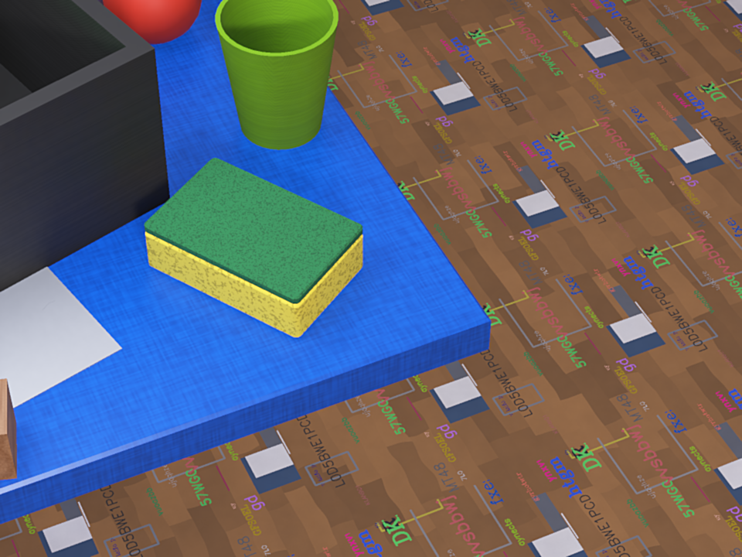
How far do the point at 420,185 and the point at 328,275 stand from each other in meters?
0.999

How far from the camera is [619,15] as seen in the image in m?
2.226

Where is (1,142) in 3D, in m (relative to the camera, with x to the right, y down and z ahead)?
(-0.202, -0.074, 0.978)

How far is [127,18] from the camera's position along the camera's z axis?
117.0cm

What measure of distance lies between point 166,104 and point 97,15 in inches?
5.37

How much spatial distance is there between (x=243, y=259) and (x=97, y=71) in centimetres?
13.4

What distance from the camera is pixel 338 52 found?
2173 millimetres

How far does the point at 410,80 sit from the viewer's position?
213.7 centimetres

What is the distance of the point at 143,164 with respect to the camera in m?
1.067

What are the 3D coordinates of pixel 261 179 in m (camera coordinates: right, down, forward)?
(-0.065, -0.059, 1.065)

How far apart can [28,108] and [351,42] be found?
123.4cm

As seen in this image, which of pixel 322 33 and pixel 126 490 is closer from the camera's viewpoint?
pixel 322 33

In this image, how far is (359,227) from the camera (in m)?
1.038

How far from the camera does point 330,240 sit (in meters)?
1.031

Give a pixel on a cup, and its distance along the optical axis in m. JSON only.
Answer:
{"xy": [278, 80], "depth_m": 1.083}

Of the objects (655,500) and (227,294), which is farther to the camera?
(655,500)

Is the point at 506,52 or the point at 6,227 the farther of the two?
the point at 506,52

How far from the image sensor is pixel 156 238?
104.0 cm
